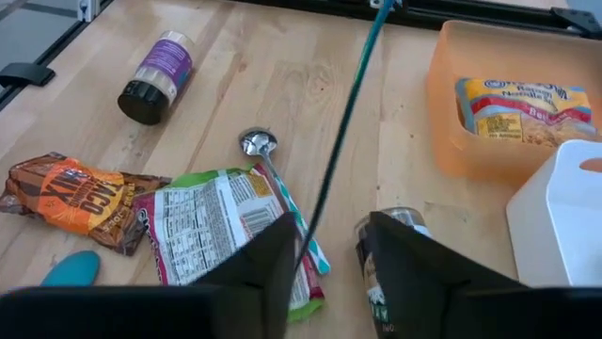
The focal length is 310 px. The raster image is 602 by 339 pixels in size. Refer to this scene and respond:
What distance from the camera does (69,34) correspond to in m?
0.414

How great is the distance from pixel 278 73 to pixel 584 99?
35.2 cm

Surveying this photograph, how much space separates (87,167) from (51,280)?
100 millimetres

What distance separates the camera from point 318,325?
0.766 ft

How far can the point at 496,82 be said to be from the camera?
1.127 feet

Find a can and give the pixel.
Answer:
[377, 303]

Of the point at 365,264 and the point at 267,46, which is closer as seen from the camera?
the point at 365,264

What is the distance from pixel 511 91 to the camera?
328 mm

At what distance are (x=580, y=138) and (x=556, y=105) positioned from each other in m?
0.048

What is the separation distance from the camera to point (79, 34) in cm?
41.6

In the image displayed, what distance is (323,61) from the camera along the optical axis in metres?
0.411

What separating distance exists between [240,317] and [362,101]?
0.355m

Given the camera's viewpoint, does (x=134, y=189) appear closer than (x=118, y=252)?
No

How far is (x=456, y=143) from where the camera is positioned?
28.3cm

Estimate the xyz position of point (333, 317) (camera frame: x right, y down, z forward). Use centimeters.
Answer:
(2.4, 11.4, 23.7)

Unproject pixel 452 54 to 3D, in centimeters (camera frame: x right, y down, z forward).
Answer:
(19.2, -14.9, 38.6)

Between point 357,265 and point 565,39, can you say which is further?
point 565,39

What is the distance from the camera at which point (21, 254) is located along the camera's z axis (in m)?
0.250
